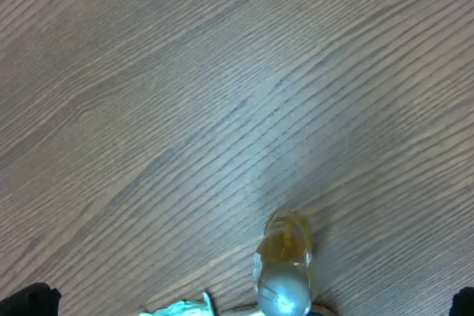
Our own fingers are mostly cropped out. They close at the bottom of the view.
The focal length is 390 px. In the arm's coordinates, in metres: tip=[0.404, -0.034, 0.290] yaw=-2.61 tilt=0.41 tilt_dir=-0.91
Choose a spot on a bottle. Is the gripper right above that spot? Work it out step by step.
Bottle: pixel (282, 256)
Spot straight below the gripper: (283, 191)
Offset right in the image ≈ 0.003 m
Offset up in the image ≈ -0.027 m
Image right, in the arm's axes = (cos(yaw), sin(yaw)) = (cos(-2.61), sin(-2.61)) = (-0.862, -0.507)
Image up, in the arm's axes = (-sin(yaw), cos(yaw)) = (0.507, -0.862)
Move = offset right · image right + offset up · image up = 0.003 · (-0.862, -0.507) + (-0.027) · (0.507, -0.862) = (-0.016, 0.022) m
New position = tip + move = (0.404, -0.034) + (-0.016, 0.022) = (0.388, -0.012) m
Length of the move = √((-0.016)² + 0.022²) = 0.027 m
Lined up (within 0.02 m)? 0.027 ≥ 0.02, so no
